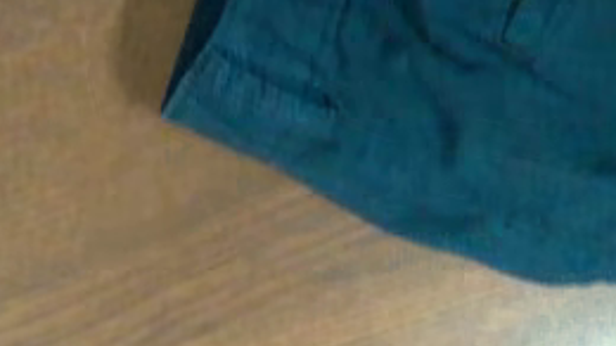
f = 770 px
Query: From the viewpoint of this shot, is the spot at pixel (591,13) under 50 cm away?
Result: yes
Query: How far does the camera sit from the spot at pixel (228,126) in centimetres? Tell me briefly.
Result: The range from the camera to the spot at pixel (228,126) is 27.9 cm.
Query: What's the camera's distance to the spot at pixel (411,261) in centimetres? Tell me briefly.
Result: The z-distance from the camera to the spot at pixel (411,261) is 29.1 cm.
Query: Between the spot at pixel (411,261) and the spot at pixel (351,100), how far is it in centimetres? Tell me briefly.
Result: Straight-line distance, the spot at pixel (351,100) to the spot at pixel (411,261): 6.4 cm.
